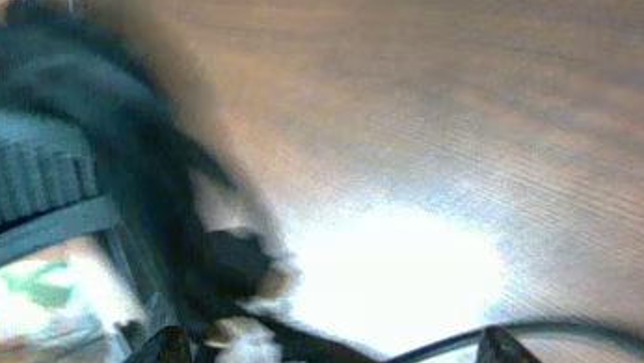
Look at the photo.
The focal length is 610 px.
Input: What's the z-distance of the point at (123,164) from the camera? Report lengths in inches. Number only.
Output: 6.1
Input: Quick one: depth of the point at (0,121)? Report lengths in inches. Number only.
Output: 5.8
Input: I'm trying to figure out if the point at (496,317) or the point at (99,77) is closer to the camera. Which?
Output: point at (99,77)
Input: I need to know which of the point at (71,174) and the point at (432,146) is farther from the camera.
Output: point at (432,146)
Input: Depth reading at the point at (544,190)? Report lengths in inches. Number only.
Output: 9.3
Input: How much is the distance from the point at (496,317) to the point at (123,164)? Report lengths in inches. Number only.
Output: 6.8
